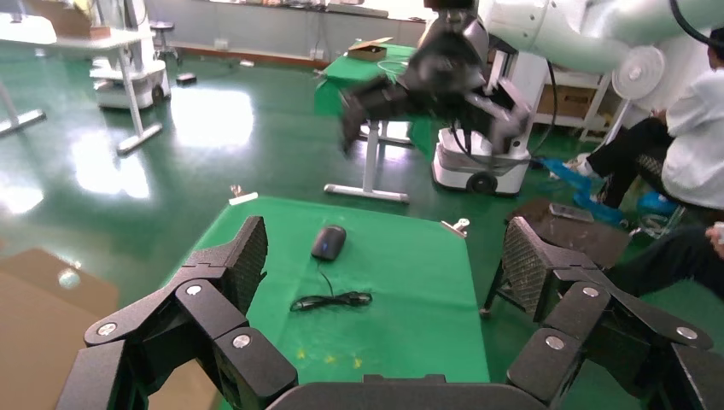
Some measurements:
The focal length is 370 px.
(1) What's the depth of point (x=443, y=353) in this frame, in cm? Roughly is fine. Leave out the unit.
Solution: 53
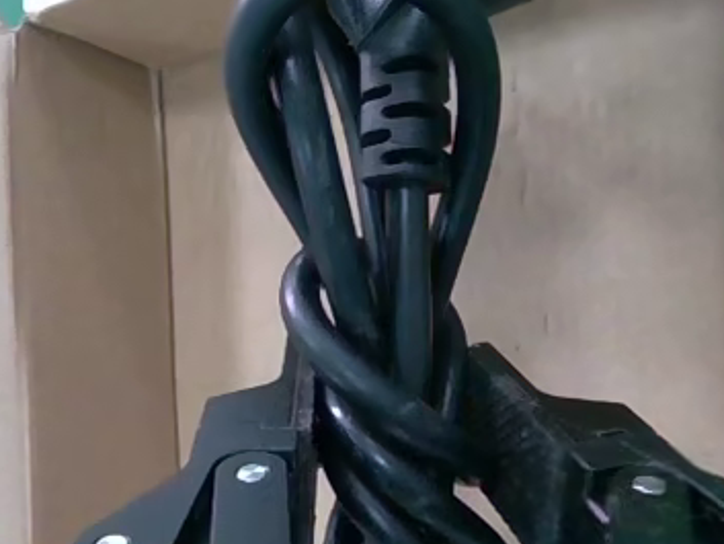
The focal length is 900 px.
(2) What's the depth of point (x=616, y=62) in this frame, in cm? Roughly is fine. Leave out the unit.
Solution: 21
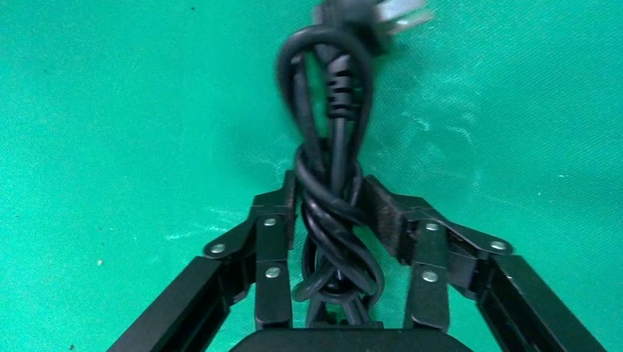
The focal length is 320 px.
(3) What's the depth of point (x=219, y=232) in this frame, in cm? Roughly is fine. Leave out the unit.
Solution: 17
